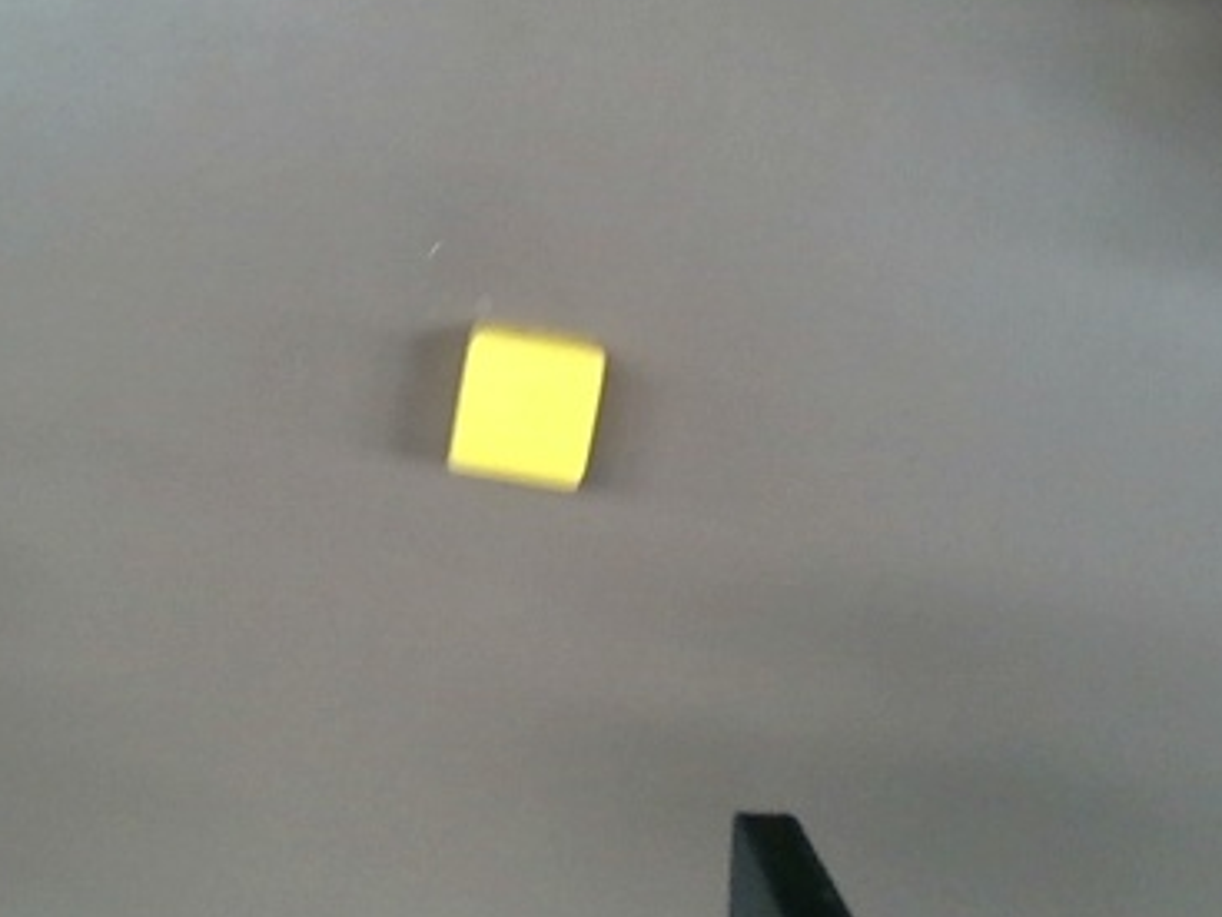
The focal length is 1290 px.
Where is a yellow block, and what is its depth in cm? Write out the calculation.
Pixel: (532, 387)
Edge pixels: (515, 479), (540, 332)
Size in pixels = √((540 − 515)² + (479 − 332)²) = 149 px
Real size ≈ 5.5 cm
Depth = focal length × real size / size in pixels = 1290 × 5.5 / 149 = 47.6 cm
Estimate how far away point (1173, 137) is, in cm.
49.8
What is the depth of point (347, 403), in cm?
52.1
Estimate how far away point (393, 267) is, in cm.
51.3
